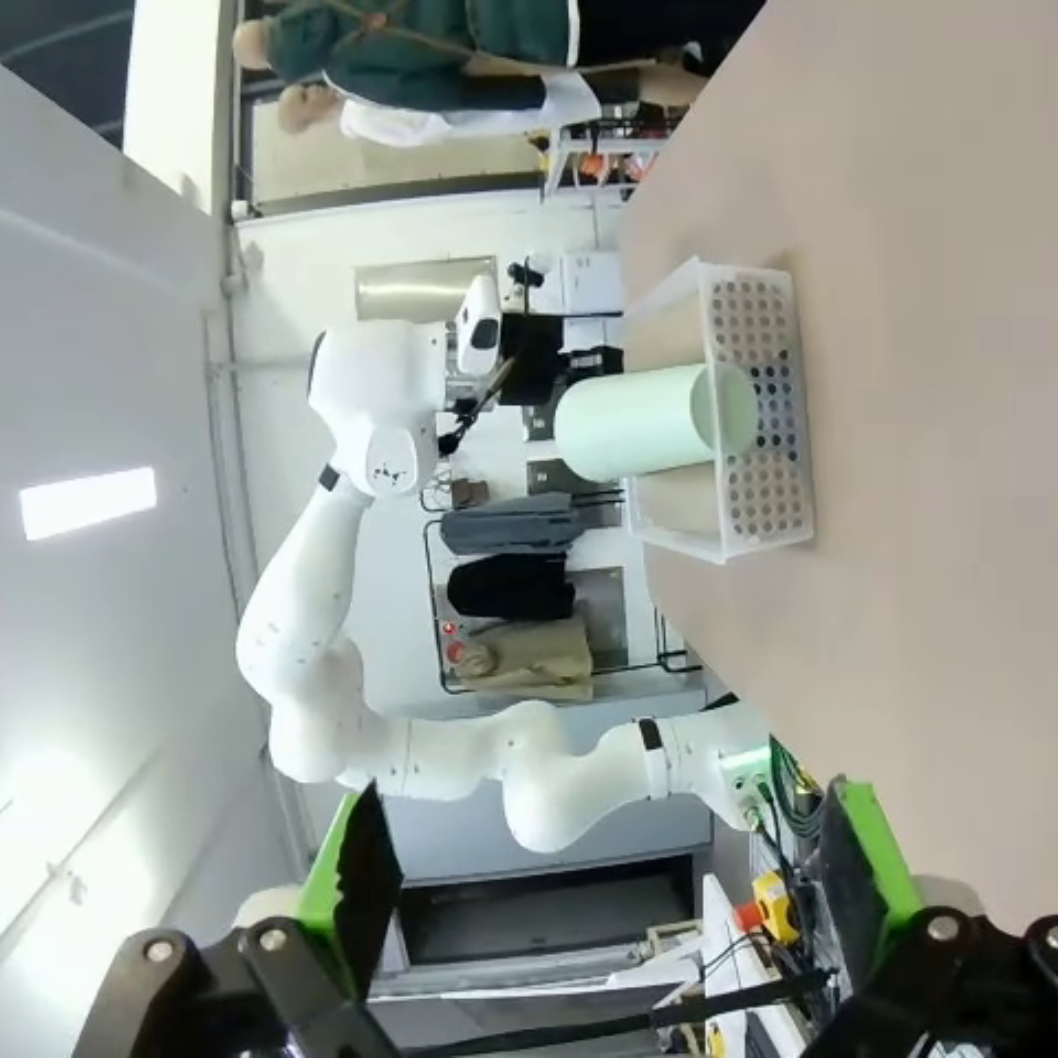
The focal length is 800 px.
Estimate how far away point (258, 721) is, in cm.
414.9
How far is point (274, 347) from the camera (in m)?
3.943
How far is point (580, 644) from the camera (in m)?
4.252
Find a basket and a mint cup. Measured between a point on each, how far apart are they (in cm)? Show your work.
Basket: pixel (768, 408), depth ≈ 53.1 cm
Mint cup: pixel (646, 419), depth ≈ 54.8 cm
Offset in the image plane ≈ 8.2 cm
Depth offset = 54.8 − 53.1 = 1.7 cm
Distance = √(offset in the image plane² + depth offset²) = √(8.2² + 1.7²) = 8.4 cm
